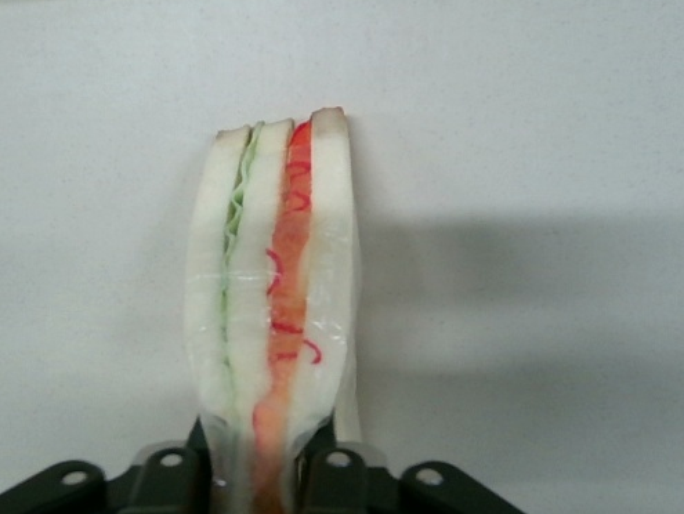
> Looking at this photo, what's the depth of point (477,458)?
Roughly 21.5 centimeters
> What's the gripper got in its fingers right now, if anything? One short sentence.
It's holding a wrapped sandwich.
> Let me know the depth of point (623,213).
Roughly 19.5 centimeters
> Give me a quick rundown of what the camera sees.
A sandwich in clear wrap stands upright between two black gripper fingers at the bottom of the view. It has white bread with a green layer and an orange-red layer. Behind it is a plain pale surface with a soft shadow to the right.
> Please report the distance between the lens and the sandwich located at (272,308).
Roughly 14.0 centimeters
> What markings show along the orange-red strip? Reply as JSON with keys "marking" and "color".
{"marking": "short curved squiggles", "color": "red"}
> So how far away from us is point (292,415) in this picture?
Roughly 13.0 centimeters
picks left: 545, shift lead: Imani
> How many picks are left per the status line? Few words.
545 picks left
